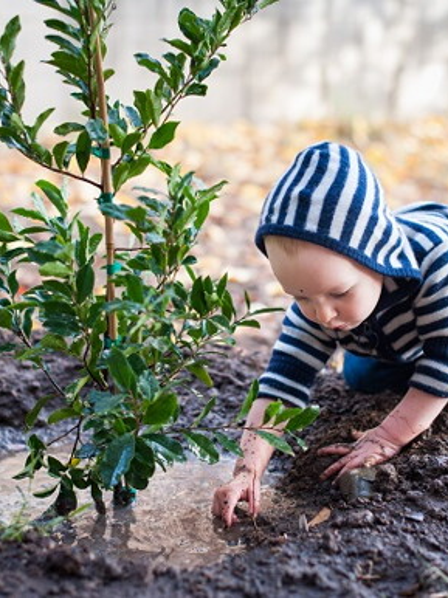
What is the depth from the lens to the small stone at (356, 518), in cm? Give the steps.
Opposite edges: (333, 518), (376, 518)
True span parallel to the image plane ~ 9.6 cm
Span in the image = 376 - 333 = 43 px
Focal length ~ 1040 px
Distance from the camera = focal length * true span / span in the image = 1040 * 9.6 / 43 = 232.2 cm
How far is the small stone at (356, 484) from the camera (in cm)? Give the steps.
Opposite edges: (336, 480), (375, 480)
True span parallel to the image plane ~ 9.3 cm
Span in the image = 375 - 336 = 39 px
Distance from the camera = focal length * true span / span in the image = 1040 * 9.3 / 39 = 248.0 cm
